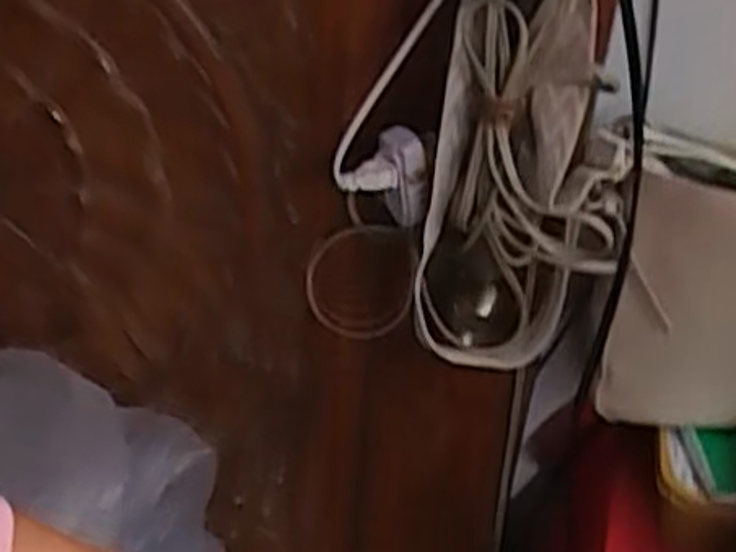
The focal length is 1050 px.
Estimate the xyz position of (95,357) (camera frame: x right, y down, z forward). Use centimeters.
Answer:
(-24.7, 7.4, 95.0)

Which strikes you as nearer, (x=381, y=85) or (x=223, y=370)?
(x=381, y=85)

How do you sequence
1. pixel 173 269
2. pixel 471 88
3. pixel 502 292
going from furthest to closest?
pixel 173 269 → pixel 502 292 → pixel 471 88

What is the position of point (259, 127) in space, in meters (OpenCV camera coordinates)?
(-0.086, -0.116, 0.836)

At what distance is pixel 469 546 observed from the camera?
0.993 m

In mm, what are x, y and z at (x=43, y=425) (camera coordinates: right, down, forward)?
(-262, 121, 842)

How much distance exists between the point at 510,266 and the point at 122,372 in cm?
39.4

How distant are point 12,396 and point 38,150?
0.202 metres

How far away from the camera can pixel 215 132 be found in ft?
2.751

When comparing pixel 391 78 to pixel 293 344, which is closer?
pixel 391 78

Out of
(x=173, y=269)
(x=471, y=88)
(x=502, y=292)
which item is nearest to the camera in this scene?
(x=471, y=88)

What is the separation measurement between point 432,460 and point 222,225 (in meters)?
0.289

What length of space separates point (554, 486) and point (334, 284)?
0.285m

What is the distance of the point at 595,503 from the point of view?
918 mm

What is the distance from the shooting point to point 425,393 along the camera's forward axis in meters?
0.907

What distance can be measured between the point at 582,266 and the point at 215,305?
34.7cm

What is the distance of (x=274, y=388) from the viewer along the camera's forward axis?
94.6 centimetres

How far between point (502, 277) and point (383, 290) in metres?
0.093

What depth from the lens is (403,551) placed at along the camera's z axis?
3.332ft

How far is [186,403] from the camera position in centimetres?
97.3

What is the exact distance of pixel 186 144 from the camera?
2.752 ft

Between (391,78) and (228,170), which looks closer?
(391,78)

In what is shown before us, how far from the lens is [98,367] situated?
95.1 centimetres
